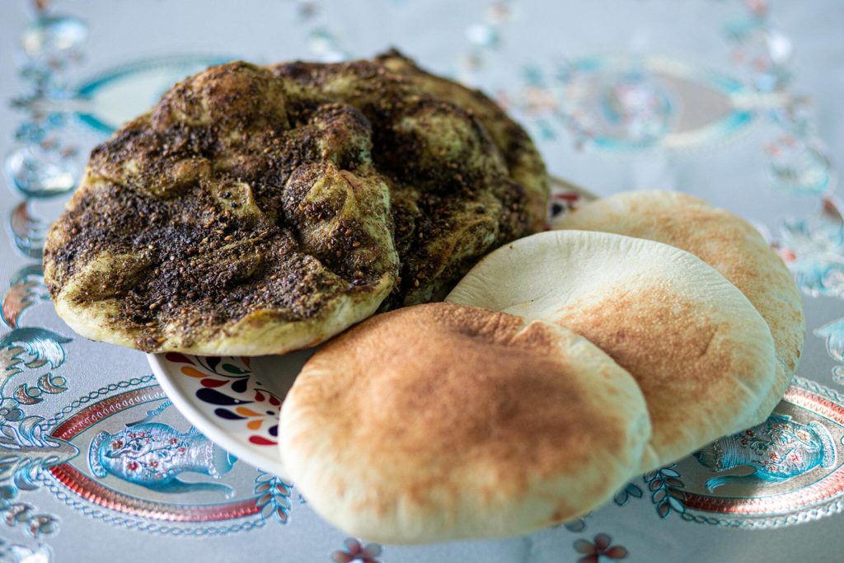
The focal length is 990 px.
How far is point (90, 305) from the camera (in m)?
0.435
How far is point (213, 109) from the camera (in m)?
0.478
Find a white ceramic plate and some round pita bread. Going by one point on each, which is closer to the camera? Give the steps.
White ceramic plate: pixel (258, 384), depth ≈ 44.3 cm
Round pita bread: pixel (458, 427), depth ≈ 36.9 cm
Compare the depths: 36.9 < 44.3
Answer: round pita bread
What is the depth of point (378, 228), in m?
0.449
